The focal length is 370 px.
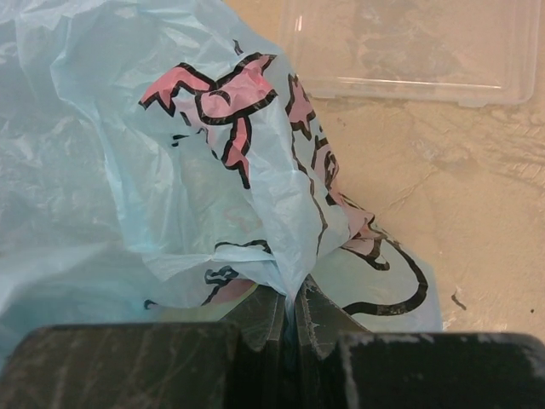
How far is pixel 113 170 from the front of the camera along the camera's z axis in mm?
147

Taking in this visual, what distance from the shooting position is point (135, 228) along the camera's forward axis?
0.142 meters

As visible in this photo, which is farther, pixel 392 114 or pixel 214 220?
pixel 392 114

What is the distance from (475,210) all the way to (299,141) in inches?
7.92

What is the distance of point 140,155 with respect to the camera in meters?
0.146

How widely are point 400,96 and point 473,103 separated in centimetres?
5.6

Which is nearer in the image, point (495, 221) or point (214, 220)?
point (214, 220)

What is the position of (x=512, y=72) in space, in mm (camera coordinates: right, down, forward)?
(192, -106, 284)

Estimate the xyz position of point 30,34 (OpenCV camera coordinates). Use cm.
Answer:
(-9.1, -6.4, 14.5)

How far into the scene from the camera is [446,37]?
0.301 metres

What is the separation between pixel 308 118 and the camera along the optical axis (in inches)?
5.41

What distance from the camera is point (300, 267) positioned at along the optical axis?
10.9cm

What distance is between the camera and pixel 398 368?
0.030m

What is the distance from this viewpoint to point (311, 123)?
13.9 cm

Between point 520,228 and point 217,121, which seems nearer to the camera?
point 217,121

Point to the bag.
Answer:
(98, 170)

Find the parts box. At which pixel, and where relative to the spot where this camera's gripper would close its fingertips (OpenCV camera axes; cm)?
[413, 43], offset (11.2, -16.5, 15.8)

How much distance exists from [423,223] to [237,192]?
7.48 inches

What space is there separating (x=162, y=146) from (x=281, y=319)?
0.087 metres
